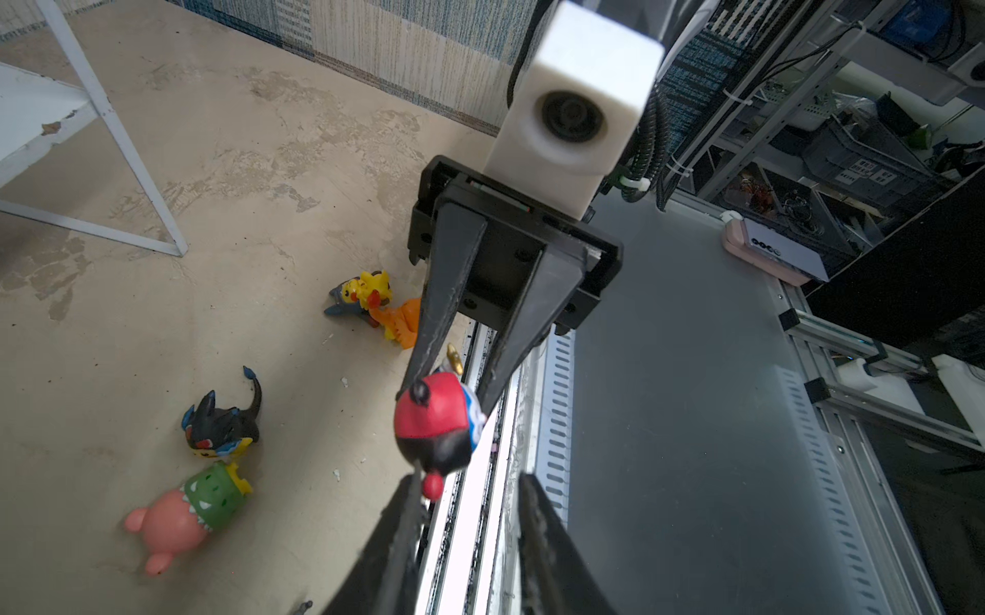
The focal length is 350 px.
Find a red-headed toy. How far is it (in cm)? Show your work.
Location: (439, 419)
Edges: (397, 443), (479, 406)
Size in the image = sqrt((479 - 397)^2 + (443 - 406)^2) = 90 px
Real size ≈ 2.7 cm
Depth = focal length * real size / size in the image = 350 * 2.7 / 90 = 10.5 cm
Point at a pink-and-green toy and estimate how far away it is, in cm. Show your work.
Location: (193, 511)
Edges: (174, 489), (203, 538)
Size in the image = sqrt((203 - 174)^2 + (538 - 489)^2) = 57 px
Real size ≈ 3.9 cm
Depth = focal length * real size / size in the image = 350 * 3.9 / 57 = 23.9 cm
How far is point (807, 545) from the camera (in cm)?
38.9
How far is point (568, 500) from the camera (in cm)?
34.8
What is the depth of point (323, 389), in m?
0.34
